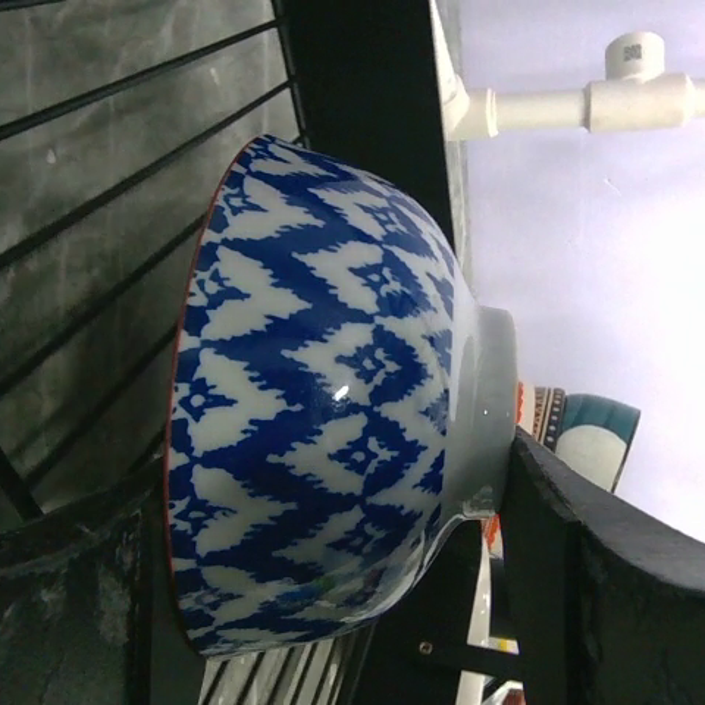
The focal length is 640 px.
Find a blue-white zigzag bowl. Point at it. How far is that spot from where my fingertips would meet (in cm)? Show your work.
Where the fingertips would meet: at (367, 431), depth ~ 14.9 cm
Blue-white zigzag bowl: at (341, 429), depth ~ 10.0 cm
Forward = object depth - fingertip depth = 10.0 - 14.9 = -4.9 cm
Right of the fingertips ~ -0.2 cm
Down from the fingertips ~ -0.6 cm
Straight-line distance = sqrt(forward**2 + right**2 + down**2) = sqrt((-4.9)**2 + (-0.2)**2 + (-0.6)**2) = 4.9 cm
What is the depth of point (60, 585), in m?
0.068
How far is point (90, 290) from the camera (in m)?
0.157
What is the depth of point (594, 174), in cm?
64.8
